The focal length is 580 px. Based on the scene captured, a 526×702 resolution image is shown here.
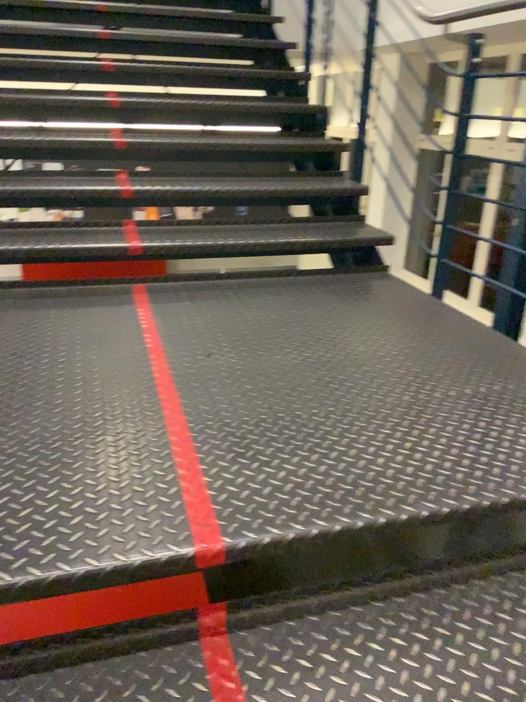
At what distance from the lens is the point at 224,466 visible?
1.18m

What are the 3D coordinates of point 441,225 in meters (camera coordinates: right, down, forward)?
(0.72, -0.47, 2.32)

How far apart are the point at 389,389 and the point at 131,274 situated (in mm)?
1236

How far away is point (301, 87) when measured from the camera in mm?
3502

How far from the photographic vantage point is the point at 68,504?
1.06m

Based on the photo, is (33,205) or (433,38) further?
(33,205)

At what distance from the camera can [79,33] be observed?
3.30 metres

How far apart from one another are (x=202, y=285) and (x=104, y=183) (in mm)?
774

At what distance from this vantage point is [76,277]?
229 cm

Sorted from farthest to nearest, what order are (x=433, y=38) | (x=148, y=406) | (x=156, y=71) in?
(x=156, y=71) → (x=433, y=38) → (x=148, y=406)

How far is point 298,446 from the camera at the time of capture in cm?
126

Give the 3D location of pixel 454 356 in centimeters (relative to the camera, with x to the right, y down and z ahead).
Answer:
(58, 4, 174)

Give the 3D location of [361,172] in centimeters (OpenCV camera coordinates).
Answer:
(51, -86, 295)

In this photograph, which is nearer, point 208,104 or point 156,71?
point 208,104

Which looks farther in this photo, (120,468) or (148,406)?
(148,406)

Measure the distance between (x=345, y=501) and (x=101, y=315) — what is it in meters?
1.20

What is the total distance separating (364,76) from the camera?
2902 mm

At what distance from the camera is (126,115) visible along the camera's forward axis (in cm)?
300

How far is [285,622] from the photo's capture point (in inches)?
41.3

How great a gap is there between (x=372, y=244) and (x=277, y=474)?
1.71 metres

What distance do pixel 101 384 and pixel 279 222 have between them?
4.68 feet

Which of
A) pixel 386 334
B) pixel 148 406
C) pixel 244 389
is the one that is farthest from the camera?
pixel 386 334

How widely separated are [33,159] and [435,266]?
6.11 feet
